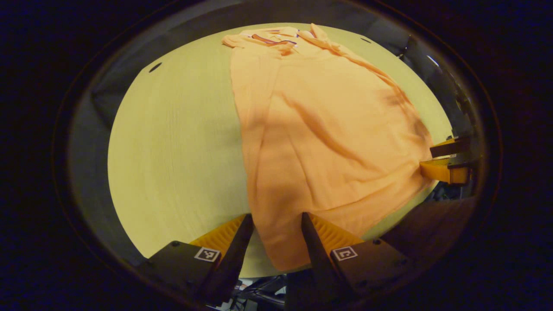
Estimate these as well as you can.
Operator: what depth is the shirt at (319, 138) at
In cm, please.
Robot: ~15.4 cm.
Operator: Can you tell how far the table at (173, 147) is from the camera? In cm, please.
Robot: ~15.5 cm.
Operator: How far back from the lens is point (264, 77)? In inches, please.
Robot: ~6.8 in.
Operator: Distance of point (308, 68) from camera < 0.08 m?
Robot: No.
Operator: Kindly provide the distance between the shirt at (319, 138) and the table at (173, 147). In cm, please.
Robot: ~19.7 cm.
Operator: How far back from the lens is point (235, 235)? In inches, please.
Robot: ~3.7 in.
